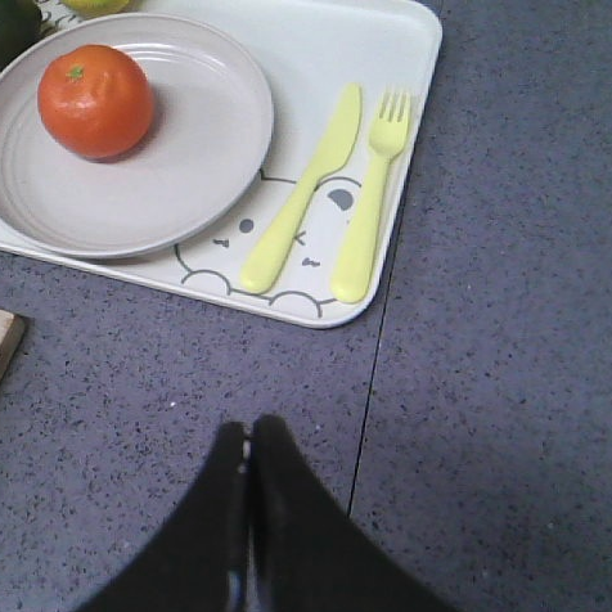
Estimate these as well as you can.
Would a sleeve tailored to the plate @ (135, 205) be too loose on the orange @ (94, 97)? yes
Which should you avoid if you want the smaller object, the orange @ (94, 97) or the plate @ (135, 205)? the plate
